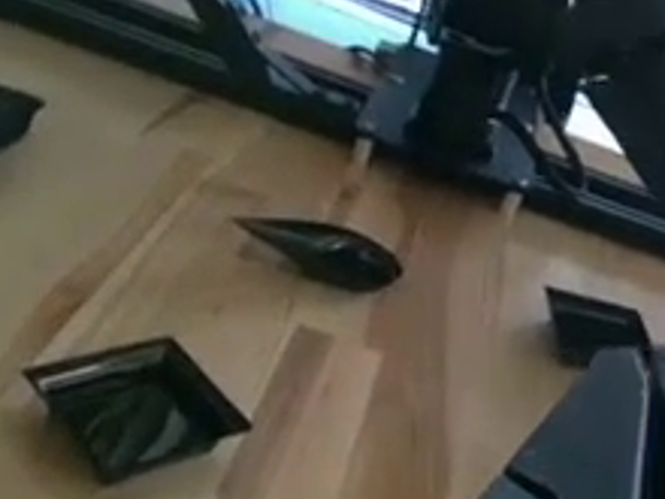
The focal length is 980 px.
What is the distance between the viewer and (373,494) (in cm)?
40.9

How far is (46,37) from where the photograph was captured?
0.697 meters

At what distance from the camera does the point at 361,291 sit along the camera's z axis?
0.539 m

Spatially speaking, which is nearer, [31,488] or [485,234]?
[31,488]

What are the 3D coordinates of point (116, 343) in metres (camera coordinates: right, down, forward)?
(-0.089, 0.040, 0.453)

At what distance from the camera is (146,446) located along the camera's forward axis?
0.395 metres

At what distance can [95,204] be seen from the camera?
1.778ft

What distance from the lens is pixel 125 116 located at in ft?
2.081

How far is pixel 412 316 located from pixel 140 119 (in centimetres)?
22.1

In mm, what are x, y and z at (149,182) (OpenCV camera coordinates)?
(-97, -37, 575)

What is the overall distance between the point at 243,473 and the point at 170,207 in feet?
0.650

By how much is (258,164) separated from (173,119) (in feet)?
0.210

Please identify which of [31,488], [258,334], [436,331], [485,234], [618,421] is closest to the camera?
[618,421]

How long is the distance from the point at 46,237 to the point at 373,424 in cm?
18.2

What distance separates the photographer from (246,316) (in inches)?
19.45

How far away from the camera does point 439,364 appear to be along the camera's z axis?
0.500 metres

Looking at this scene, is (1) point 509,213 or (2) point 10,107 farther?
(1) point 509,213

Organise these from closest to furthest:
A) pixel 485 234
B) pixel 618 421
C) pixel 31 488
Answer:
pixel 618 421
pixel 31 488
pixel 485 234

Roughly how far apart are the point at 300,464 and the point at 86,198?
0.206m

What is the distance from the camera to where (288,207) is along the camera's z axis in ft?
1.950

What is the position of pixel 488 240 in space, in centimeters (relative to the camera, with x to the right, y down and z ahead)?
(10.2, -0.6, 63.1)

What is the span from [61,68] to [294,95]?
144mm

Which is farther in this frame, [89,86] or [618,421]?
[89,86]
